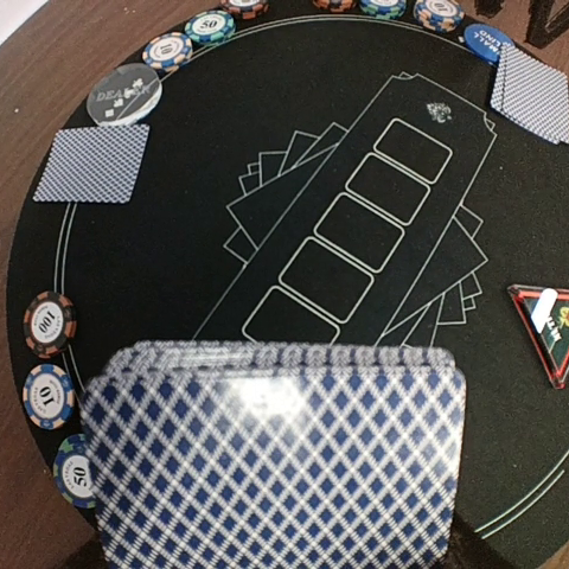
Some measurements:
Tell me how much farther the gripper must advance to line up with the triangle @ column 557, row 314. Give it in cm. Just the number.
12.2
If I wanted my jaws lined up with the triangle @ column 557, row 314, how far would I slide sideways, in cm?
16.8 to the right
